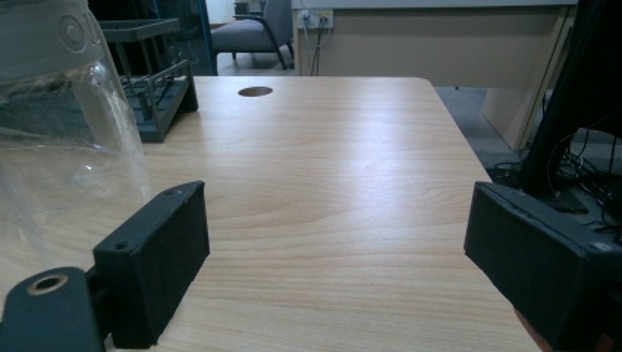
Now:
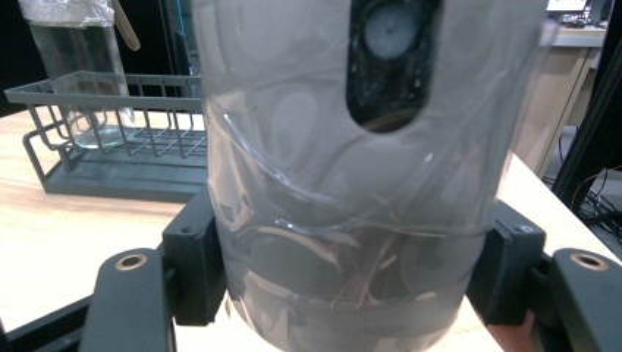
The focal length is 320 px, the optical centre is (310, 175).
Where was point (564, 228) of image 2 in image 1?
[447, 146]
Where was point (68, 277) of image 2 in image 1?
out of view
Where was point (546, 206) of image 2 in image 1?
[441, 131]
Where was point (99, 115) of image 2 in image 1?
out of view
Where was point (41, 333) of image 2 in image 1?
out of view
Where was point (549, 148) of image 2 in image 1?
[531, 114]
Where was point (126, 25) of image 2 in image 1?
out of view
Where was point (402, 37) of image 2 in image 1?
out of view
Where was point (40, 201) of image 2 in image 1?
out of view
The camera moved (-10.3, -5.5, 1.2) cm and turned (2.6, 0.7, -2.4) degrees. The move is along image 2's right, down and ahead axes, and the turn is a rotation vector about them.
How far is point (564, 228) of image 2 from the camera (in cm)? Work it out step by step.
Match in image 1: (447, 146)
Lens distortion: small
With the camera's turn undone = (447, 146) rotated by (-2.6, -0.7, 2.4) degrees = (443, 166)
Parallax in x = 443 - 564 = -121 px
Pixels from centre = 443 - 310 = 133 px
Depth = (focal length · move right - pixels from centre · move ahead) / parallax = (320 · (-10.3) - 133 · 1.2) / (-121) = (-3296 - 159.6) / (-121) = -3455.6 / (-121) = 28.6 cm
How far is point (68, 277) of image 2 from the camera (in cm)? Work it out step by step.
Match in image 1: out of view, so can't triangulate
Estimated depth ≈ 22.5 cm
